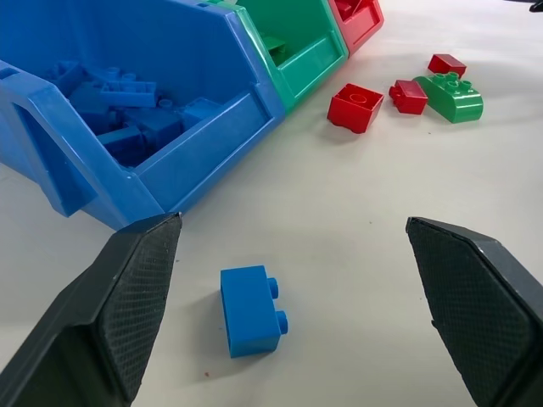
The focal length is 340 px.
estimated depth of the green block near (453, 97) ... 27.2 cm
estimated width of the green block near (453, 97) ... 3.3 cm
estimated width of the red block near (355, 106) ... 3.4 cm
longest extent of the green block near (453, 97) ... 5.8 cm
